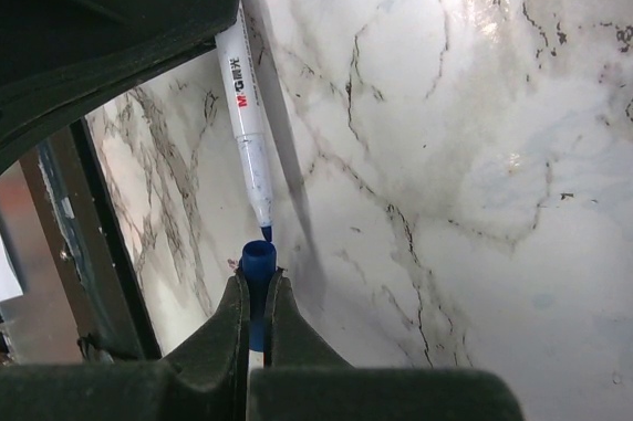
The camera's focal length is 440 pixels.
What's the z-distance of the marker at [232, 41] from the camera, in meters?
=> Seen from the camera, the marker at [232, 41] lies at a depth of 0.132 m.
